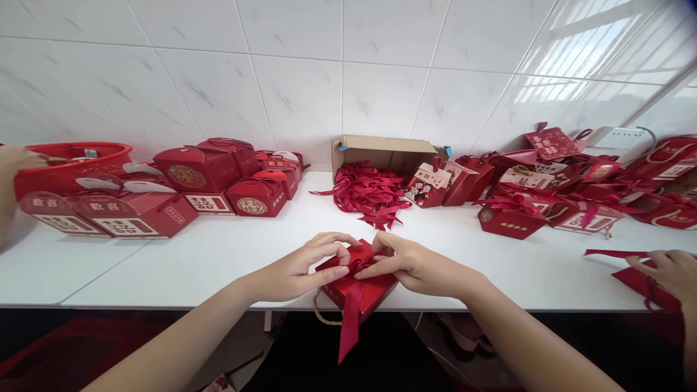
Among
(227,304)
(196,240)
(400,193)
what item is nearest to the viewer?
(227,304)

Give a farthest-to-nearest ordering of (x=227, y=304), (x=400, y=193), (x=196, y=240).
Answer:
(x=400, y=193), (x=196, y=240), (x=227, y=304)

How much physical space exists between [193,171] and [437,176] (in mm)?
572

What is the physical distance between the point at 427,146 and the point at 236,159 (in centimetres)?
55.0

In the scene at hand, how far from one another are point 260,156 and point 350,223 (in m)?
0.452

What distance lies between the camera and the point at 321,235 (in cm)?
23.9

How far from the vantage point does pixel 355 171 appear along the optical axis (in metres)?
0.621

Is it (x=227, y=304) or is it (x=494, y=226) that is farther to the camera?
(x=494, y=226)

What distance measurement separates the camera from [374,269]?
20.2cm

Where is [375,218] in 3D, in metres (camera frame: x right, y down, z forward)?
(0.073, 0.080, 0.456)

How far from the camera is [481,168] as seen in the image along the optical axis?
1.687 ft

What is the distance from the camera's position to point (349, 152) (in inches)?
26.09

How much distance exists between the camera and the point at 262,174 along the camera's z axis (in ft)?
1.553

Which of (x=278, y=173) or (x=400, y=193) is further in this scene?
(x=400, y=193)

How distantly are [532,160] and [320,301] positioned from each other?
0.783 metres

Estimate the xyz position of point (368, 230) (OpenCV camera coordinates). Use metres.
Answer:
(0.049, 0.109, 0.418)

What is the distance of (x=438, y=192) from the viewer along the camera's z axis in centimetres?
48.0

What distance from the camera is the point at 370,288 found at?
208 mm

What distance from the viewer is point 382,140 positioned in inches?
22.55

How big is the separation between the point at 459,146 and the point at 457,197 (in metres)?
0.311

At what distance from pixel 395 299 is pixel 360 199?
320mm

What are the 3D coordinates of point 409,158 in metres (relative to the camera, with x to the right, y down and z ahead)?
(0.251, -0.201, 0.690)
